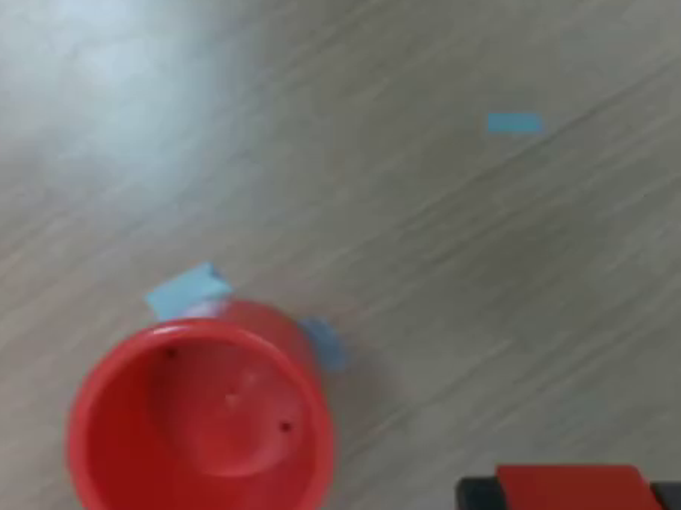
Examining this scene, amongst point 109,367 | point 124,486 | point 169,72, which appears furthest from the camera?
point 169,72

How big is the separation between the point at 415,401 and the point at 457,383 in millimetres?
20

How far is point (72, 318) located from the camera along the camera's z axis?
0.406 m

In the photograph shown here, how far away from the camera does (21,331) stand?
0.408 metres

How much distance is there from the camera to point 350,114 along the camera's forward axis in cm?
38.6

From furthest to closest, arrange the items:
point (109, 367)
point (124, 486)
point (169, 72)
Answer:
point (169, 72) > point (124, 486) > point (109, 367)

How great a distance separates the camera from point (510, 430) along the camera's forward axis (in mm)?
410

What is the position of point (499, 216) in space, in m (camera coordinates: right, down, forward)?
(0.069, -0.017, 0.392)

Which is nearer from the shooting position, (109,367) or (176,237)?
(109,367)

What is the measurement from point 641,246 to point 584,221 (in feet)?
0.090

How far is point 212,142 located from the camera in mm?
390

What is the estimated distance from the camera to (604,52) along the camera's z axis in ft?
1.241

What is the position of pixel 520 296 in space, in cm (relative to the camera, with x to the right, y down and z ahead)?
(7.9, 1.8, 39.8)

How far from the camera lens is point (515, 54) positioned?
14.94 inches

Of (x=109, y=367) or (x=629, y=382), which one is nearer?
(x=109, y=367)

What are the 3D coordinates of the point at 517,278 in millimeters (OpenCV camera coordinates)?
(78, 10, 397)

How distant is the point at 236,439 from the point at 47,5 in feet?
0.656

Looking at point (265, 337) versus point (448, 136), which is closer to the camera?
point (265, 337)

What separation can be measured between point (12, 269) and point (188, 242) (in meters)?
0.076

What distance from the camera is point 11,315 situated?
0.406 metres

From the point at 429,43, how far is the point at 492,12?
2.9 cm

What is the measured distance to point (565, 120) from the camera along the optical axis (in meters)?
0.384

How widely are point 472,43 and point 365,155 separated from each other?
0.215 feet
